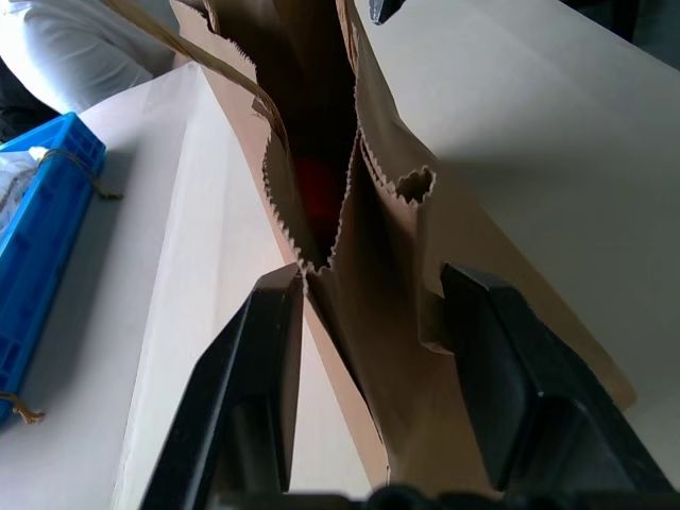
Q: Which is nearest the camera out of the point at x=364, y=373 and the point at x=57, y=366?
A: point at x=364, y=373
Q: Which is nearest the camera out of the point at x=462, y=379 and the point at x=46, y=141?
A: point at x=462, y=379
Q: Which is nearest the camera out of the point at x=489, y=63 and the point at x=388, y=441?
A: point at x=388, y=441
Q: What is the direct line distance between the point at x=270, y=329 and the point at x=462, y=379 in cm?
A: 4.1
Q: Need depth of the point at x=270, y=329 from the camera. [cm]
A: 6.9
